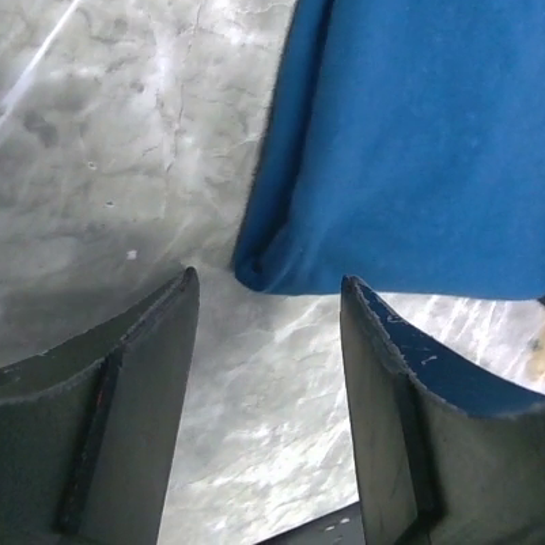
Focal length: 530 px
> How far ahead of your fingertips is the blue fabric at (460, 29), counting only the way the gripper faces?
approximately 3.5 inches
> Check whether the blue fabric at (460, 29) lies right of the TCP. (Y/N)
Y
